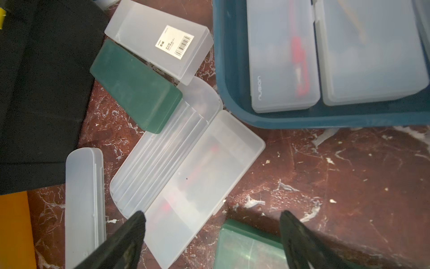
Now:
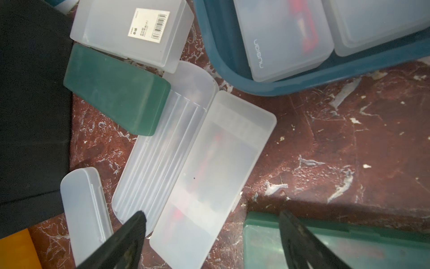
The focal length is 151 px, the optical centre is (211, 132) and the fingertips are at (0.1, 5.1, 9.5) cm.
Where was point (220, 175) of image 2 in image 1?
[209, 181]
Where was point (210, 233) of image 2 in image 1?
[191, 229]
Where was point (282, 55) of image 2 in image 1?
[278, 94]
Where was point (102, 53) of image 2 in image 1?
[129, 52]
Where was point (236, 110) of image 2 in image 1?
[233, 129]
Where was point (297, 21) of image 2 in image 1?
[295, 69]
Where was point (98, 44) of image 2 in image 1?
[128, 45]
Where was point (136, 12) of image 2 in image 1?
[166, 28]
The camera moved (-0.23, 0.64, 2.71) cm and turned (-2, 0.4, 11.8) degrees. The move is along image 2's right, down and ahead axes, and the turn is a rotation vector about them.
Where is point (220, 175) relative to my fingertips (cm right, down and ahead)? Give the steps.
Same point in image 1: (209, 181)
Lens distortion: small
With the camera's turn undone = (209, 181) rotated by (2, -0.4, -11.8) degrees = (217, 175)
Disparity in x = 217 - 220 = -3 px, too small to triangulate
Estimated depth ≈ 16.2 cm
Right of the camera ≈ 1.0 cm
Down from the camera ≈ 4.3 cm
Offset = (right, down, depth) - fingertips = (1.0, 4.3, 16.2) - (0.1, 5.1, 9.5) = (0.9, -0.8, 6.7) cm
Between the fingers? no
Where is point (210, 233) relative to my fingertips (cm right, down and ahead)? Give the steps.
Same point in image 1: (191, 229)
Lens distortion: small
With the camera's turn undone = (191, 229) rotated by (2, -0.4, -11.8) degrees = (210, 224)
Disparity in y = 224 - 233 = -9 px, too small to triangulate
Estimated depth ≈ 16.4 cm
Right of the camera ≈ 0.0 cm
Down from the camera ≈ 10.2 cm
Offset = (right, down, depth) - fingertips = (0.0, 10.2, 16.4) - (0.1, 5.1, 9.5) = (-0.1, 5.1, 6.9) cm
Between the fingers? no
